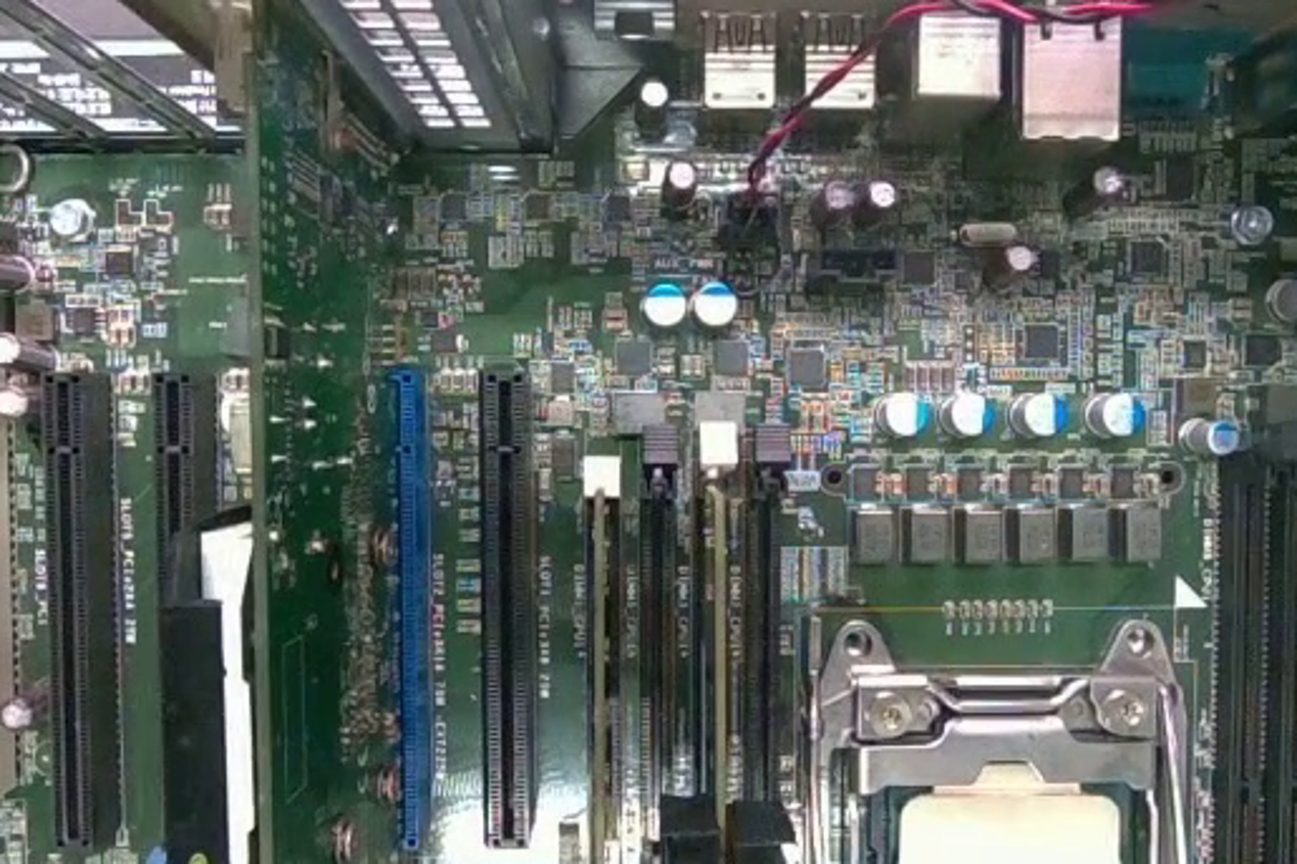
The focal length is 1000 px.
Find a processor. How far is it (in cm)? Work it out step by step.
Position in the image: (998, 860)
Edge pixels: (901, 854), (1122, 860)
Span in the image = sqrt((1122 - 901)**2 + (860 - 854)**2) = 221 px
Actual span ~ 4.3 cm
Depth = focal length * actual span / span in the image = 1000 * 4.3 / 221 = 19.5 cm
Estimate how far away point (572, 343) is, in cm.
19.3
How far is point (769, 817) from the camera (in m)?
0.150
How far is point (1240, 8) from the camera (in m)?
0.171
